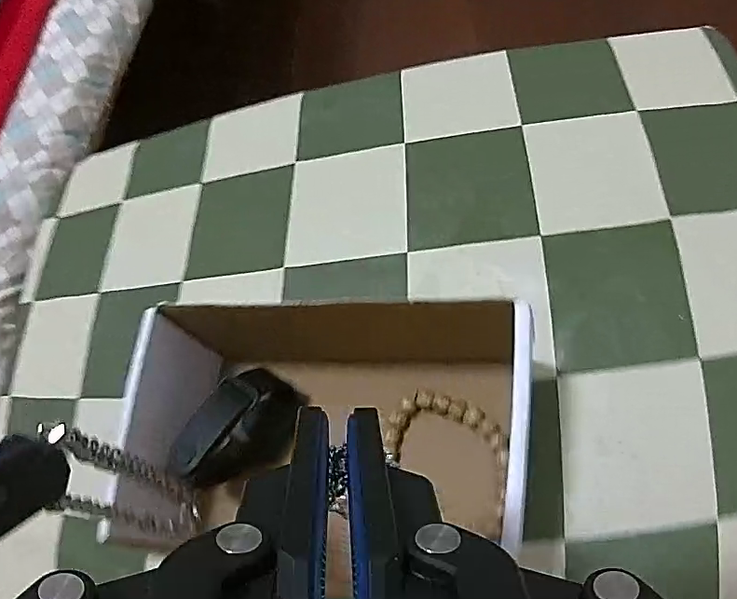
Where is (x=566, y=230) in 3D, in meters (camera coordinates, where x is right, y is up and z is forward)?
(0.108, 0.037, 0.299)

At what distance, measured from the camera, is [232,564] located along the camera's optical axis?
0.07m

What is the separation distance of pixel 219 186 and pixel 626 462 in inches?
12.17

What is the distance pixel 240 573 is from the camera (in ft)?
0.23

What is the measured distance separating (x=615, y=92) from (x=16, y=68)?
61.6 centimetres

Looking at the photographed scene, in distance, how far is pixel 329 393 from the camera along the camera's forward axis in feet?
0.98

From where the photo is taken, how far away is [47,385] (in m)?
0.36

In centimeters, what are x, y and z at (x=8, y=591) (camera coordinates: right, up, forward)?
(-24.3, -20.5, 30.1)

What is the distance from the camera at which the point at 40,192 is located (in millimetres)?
487

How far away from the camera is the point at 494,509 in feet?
0.82

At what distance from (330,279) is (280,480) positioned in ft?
0.78

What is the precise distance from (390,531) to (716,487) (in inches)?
8.65

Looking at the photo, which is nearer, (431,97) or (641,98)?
(641,98)

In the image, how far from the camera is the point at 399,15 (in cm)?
106.5

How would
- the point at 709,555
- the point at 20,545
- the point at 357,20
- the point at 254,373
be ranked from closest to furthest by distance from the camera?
1. the point at 709,555
2. the point at 254,373
3. the point at 20,545
4. the point at 357,20

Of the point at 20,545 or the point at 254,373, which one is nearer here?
the point at 254,373

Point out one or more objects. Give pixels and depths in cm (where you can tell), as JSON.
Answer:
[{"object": "white cardboard box", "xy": [523, 390], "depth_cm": 20.3}, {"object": "wooden bead bracelet", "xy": [451, 411]}, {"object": "black watch-like band", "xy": [229, 423]}]

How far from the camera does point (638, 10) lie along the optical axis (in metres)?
0.91
